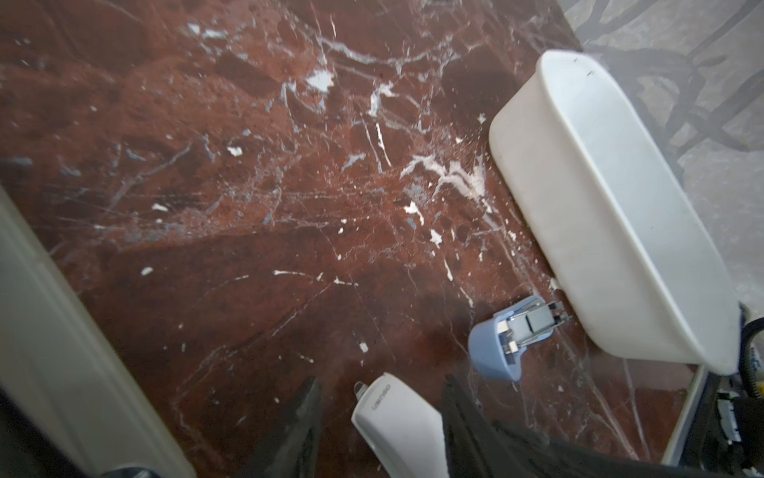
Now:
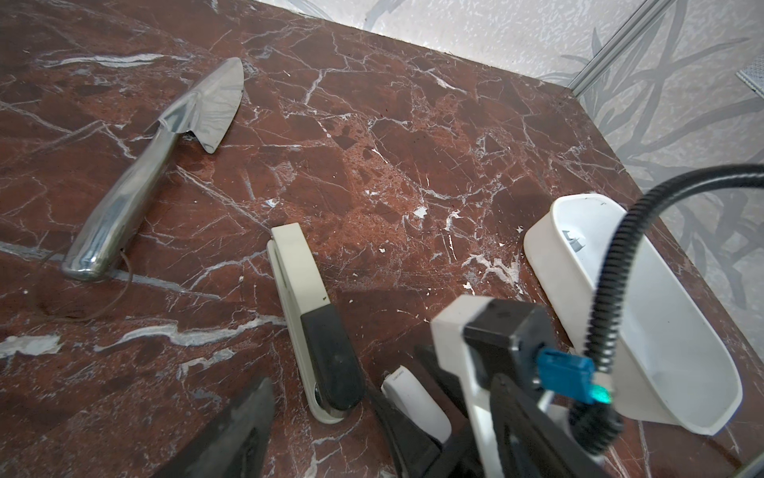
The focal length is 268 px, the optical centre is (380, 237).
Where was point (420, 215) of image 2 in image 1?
[321, 86]
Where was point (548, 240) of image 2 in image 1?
[533, 122]
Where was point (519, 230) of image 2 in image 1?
[481, 119]
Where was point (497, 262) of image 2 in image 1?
[454, 167]
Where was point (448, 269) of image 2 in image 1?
[377, 182]
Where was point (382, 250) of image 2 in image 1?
[235, 151]
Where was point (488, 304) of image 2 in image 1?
moved
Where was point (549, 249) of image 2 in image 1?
[534, 138]
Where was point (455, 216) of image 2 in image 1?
[386, 93]
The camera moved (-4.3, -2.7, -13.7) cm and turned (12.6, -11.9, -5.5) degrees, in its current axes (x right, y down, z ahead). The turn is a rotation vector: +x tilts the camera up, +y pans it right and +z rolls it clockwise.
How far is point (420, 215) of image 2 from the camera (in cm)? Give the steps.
In image 1: (321, 86)
Lens distortion: small, but non-square pixels can throw off triangulation
Depth by eye: about 33.3 cm
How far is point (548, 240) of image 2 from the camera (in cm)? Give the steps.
In image 1: (533, 122)
Lens distortion: small
Corrected for the turn = (533, 122) rotated by (-12.6, 11.9, 5.5) degrees = (613, 193)
Parallax in x = 613 - 548 = 65 px
Pixels from centre = 613 - 380 = 233 px
Depth = (focal length * move right - pixels from centre * move ahead) / parallax = (268 * (-4.3) - 233 * (-13.7)) / 65 = (-1152.4 - (-3192.1)) / 65 = 2039.7 / 65 = 31.4 cm
